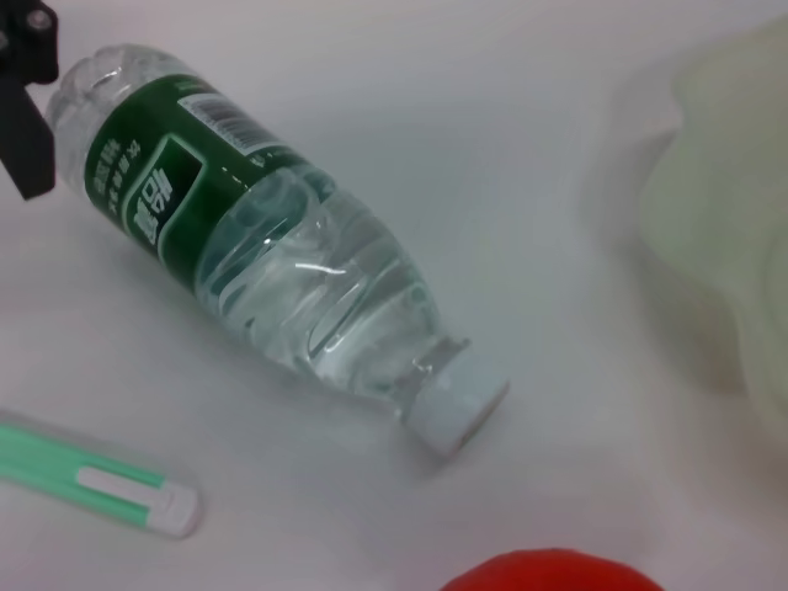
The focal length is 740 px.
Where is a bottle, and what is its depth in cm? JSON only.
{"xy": [280, 253], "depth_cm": 22.4}
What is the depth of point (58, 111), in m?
0.25
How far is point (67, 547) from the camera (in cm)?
23.0
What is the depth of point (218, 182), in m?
0.23
